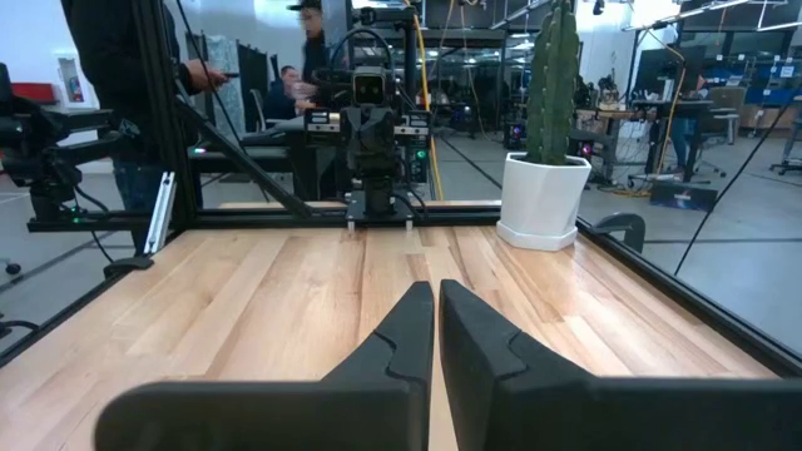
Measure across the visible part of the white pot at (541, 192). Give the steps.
Physical size ≈ 13.4 cm
Edges: (538, 248), (548, 166)
Apparent size = √((548 - 538)² + (248 - 166)²) = 83 px
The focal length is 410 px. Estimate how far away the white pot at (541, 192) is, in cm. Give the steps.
Distance from the camera = focal length × physical size / apparent size = 410 × 13.4 / 83 = 66.2 cm
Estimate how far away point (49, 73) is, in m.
4.822
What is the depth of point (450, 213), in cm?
80.1
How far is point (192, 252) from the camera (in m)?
0.650
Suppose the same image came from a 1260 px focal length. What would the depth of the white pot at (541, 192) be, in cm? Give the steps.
Distance from the camera = focal length × physical size / apparent size = 1260 × 13.4 / 83 = 203.4 cm
